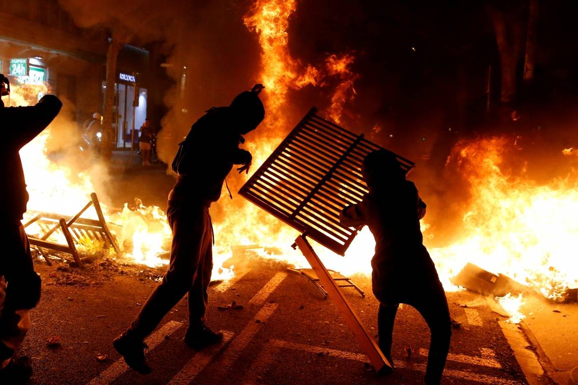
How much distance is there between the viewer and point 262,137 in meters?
8.21

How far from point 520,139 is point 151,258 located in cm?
637

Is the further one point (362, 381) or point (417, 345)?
point (417, 345)

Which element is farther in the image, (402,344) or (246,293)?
(246,293)

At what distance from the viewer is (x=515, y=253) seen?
7196 mm

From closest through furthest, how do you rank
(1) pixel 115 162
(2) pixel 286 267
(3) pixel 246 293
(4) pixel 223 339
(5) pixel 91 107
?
(4) pixel 223 339 < (3) pixel 246 293 < (2) pixel 286 267 < (1) pixel 115 162 < (5) pixel 91 107

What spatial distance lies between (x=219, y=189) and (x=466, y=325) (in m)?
3.12

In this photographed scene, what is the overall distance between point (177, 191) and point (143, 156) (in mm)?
15644

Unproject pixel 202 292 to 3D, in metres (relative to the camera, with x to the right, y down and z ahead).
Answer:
(-0.75, 0.86, 4.01)

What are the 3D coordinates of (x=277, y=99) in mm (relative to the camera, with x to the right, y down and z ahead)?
(-220, -1687, 8354)

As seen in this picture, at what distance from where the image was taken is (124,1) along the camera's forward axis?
381 inches

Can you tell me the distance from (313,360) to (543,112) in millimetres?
6825

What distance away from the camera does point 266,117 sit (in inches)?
330

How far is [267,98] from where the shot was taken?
330 inches

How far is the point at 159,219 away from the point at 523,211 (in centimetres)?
584

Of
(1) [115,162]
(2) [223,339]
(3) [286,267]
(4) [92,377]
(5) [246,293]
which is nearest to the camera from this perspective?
(4) [92,377]

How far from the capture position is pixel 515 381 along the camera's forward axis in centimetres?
389

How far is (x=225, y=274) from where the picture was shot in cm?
625

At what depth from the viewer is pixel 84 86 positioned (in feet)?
73.2

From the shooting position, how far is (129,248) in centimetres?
687

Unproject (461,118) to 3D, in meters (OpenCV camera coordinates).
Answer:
(3.47, -1.50, 9.48)

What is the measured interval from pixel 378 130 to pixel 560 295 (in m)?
4.03

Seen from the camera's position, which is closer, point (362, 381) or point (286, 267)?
point (362, 381)
